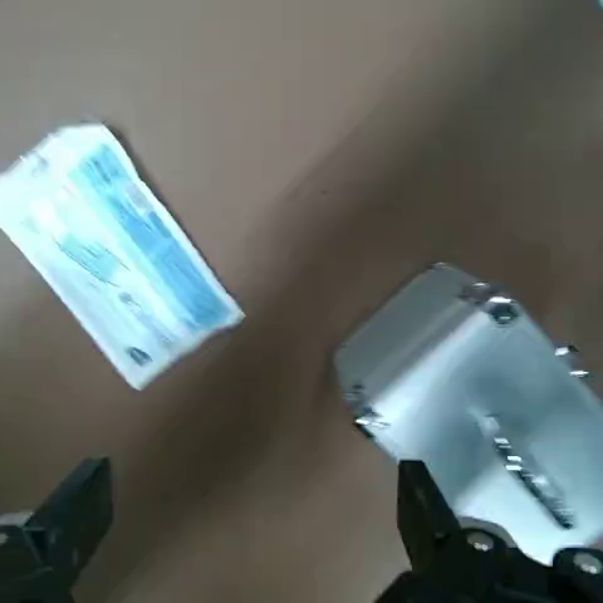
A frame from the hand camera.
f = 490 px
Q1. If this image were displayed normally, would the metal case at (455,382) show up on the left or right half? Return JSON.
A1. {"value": "right"}

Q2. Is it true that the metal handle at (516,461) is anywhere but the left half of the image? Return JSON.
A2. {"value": "yes"}

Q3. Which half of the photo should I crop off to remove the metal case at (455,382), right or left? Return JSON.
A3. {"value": "right"}

